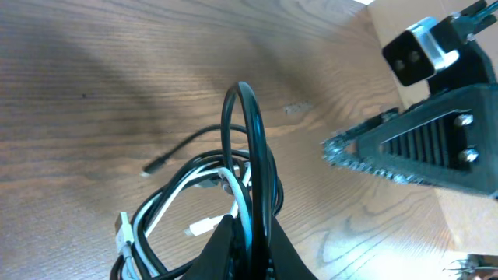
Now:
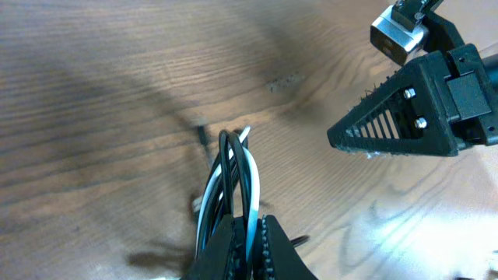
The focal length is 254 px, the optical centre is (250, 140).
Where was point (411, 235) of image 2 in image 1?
[374, 249]
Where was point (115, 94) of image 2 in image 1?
[177, 94]
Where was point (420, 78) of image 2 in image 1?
moved
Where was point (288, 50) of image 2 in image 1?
[302, 83]
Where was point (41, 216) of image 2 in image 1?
[120, 174]
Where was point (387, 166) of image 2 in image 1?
[366, 190]
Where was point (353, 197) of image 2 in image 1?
[335, 209]
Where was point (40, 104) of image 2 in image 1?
[128, 92]
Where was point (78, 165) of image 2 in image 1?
[147, 142]
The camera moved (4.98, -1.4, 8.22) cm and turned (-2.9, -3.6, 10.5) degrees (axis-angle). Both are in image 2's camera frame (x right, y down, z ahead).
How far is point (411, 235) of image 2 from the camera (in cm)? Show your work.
Match in image 1: (374, 249)
Lens distortion: small
Corrected for the turn = (374, 249) rotated by (2.9, 3.6, -10.5) degrees = (409, 212)
Parallax in y = 212 - 235 = -23 px
Pixels from centre = 212 - 140 = 72 px
Depth = (focal length · move down - pixels from centre · move ahead) / parallax = (254 · (-1.4) - 72 · 8.22) / (-23) = (-355.6 - 591.84) / (-23) = -947.44 / (-23) = 41.2 cm
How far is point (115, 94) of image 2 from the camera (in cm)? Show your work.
Match in image 1: (177, 94)
Lens distortion: small
Corrected for the turn = (177, 94) rotated by (2.9, 3.6, -10.5) degrees = (185, 94)
Parallax in x = 185 - 115 = 70 px
Pixels from centre = 185 - 250 = -65 px
Depth = (focal length · move right - pixels from centre · move ahead) / parallax = (254 · 4.98 - (-65) · 8.22) / 70 = (1264.92 - (-534.3)) / 70 = 1799.22 / 70 = 25.7 cm
